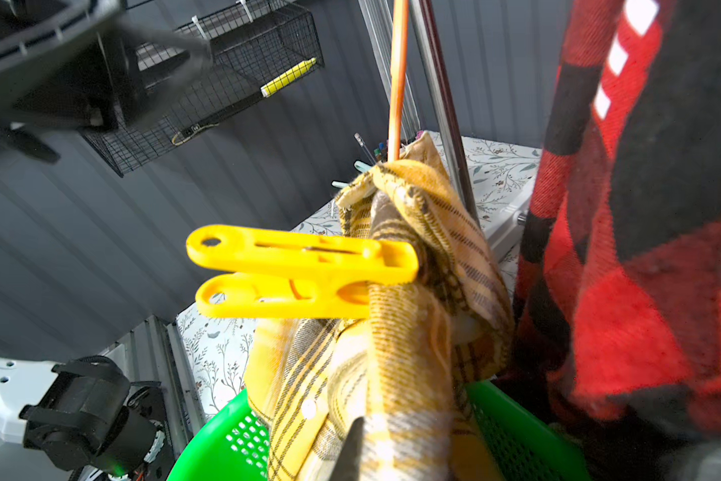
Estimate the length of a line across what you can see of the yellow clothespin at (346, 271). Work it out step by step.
Physical span ≈ 4.3 cm
Opposite edges: (231, 271), (416, 272)
Span in pixels = √((416 − 231)² + (272 − 271)²) = 185 px
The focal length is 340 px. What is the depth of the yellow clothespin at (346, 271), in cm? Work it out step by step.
Distance from the camera = focal length × physical span / span in pixels = 340 × 4.3 / 185 = 7.9 cm
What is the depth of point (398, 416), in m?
0.062
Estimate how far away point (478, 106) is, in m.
0.719
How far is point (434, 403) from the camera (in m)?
0.066
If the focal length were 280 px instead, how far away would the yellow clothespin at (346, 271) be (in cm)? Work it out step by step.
Distance from the camera = focal length × physical span / span in pixels = 280 × 4.3 / 185 = 6.5 cm
